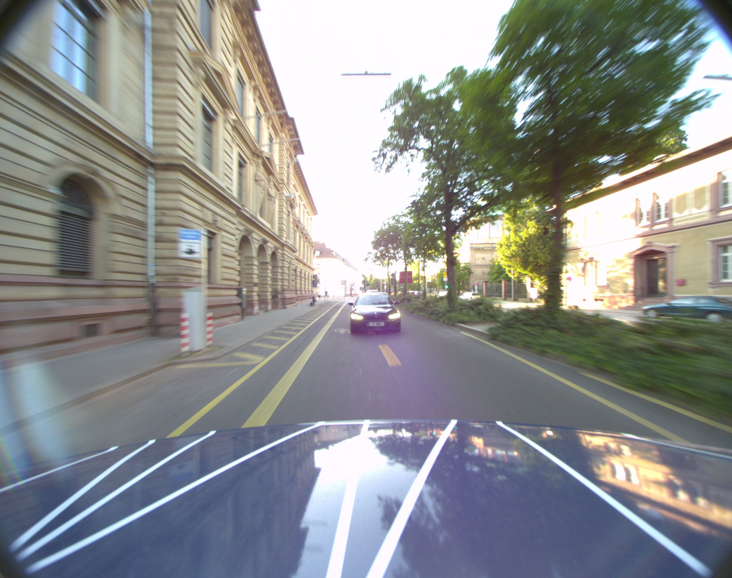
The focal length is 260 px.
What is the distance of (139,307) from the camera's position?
25.4ft

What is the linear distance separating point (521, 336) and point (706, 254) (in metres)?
19.8

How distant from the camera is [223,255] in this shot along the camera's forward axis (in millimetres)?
11243

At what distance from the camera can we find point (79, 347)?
6.06m

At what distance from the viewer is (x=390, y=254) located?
95.1 ft

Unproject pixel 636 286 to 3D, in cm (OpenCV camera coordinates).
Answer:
(2122, -46, 2023)

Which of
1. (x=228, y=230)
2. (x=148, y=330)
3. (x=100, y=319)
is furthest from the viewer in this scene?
(x=228, y=230)

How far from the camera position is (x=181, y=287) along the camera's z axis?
8.44m

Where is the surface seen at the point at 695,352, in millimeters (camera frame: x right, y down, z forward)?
(4942, 920, 3872)

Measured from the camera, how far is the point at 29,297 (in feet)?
16.9

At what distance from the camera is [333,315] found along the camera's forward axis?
1831cm

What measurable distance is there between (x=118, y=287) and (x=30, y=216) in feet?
7.81

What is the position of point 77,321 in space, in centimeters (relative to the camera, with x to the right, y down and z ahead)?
(-669, 69, 593)

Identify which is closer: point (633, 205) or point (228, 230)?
point (228, 230)

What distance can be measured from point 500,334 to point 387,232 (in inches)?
642

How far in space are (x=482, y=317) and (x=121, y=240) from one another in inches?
490

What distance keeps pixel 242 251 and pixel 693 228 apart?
28700 millimetres

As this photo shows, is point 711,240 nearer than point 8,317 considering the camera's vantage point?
No

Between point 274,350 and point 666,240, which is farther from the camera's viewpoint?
point 666,240

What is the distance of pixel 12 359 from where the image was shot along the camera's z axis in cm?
485

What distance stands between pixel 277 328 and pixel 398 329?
19.1 ft

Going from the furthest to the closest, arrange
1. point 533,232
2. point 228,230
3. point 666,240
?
point 533,232 > point 666,240 > point 228,230

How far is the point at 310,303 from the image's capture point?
3463cm
